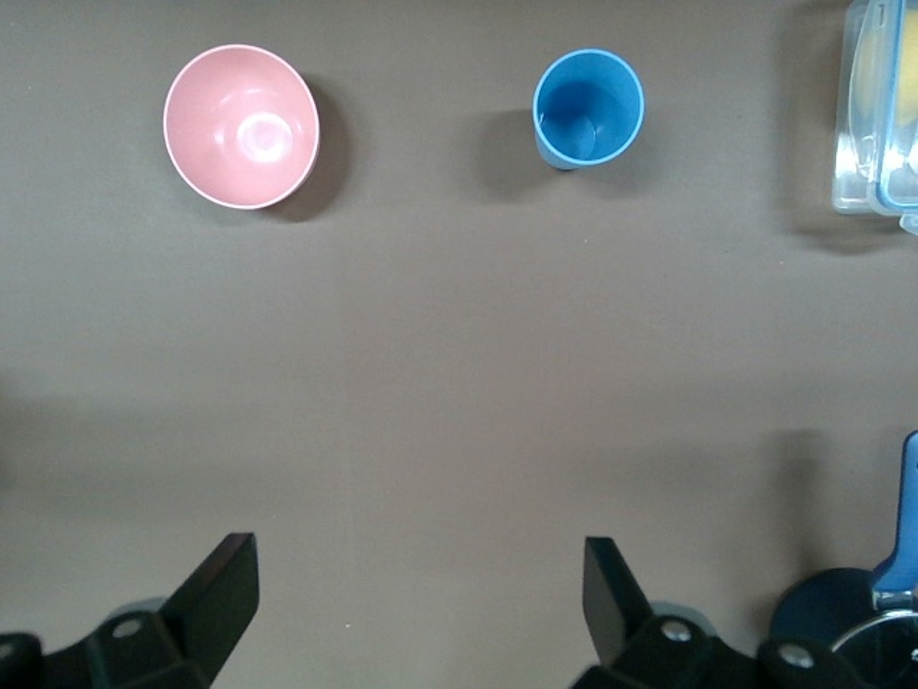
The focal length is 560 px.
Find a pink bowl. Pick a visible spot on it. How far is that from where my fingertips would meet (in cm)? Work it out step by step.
Where the fingertips would meet: at (426, 548), depth ≈ 16.4 cm
Pink bowl: at (240, 118), depth ≈ 51.7 cm
Ahead = object depth - fingertip depth = 51.7 - 16.4 = 35.3 cm
Right of the fingertips ≈ -19.8 cm
Down from the fingertips ≈ -27.4 cm
Straight-line distance = sqrt(ahead^2 + right^2 + down^2) = sqrt(35.3^2 + (-19.8)^2 + (-27.4)^2) = 48.9 cm
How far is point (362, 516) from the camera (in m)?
0.581
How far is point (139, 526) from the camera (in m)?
0.592
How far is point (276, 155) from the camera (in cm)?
52.5
